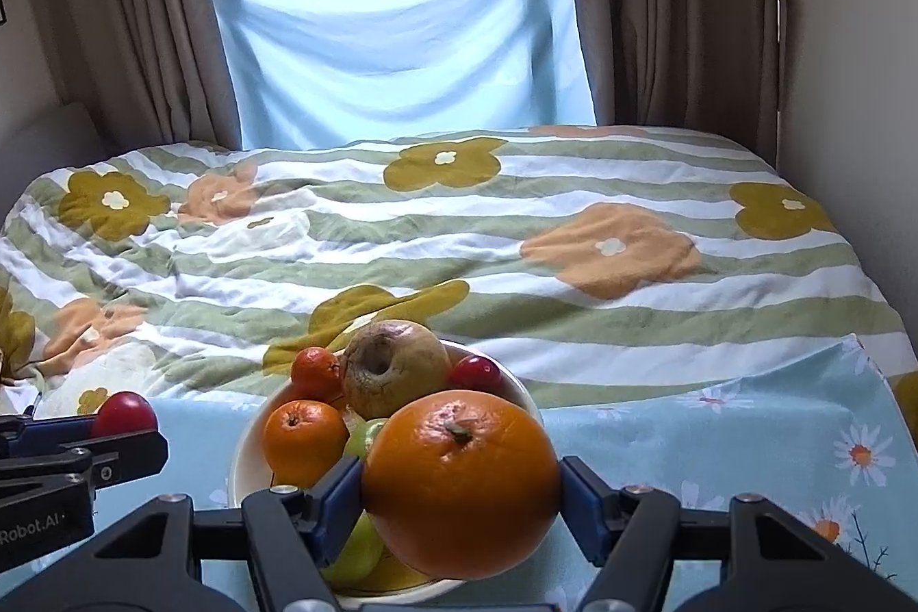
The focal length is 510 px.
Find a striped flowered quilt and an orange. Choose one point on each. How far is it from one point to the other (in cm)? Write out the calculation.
Striped flowered quilt: pixel (620, 264), depth: about 73.6 cm
Orange: pixel (460, 472), depth: about 11.6 cm
Offset in the image plane: about 28.7 cm
Depth offset = 73.6 - 11.6 = 62.0 cm
Total distance = sqrt(offset in the image plane^2 + depth offset^2) = sqrt(28.7^2 + 62.0^2) = 68.3 cm
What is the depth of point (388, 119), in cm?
145.4
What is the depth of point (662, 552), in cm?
7.1
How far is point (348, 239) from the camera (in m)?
0.92
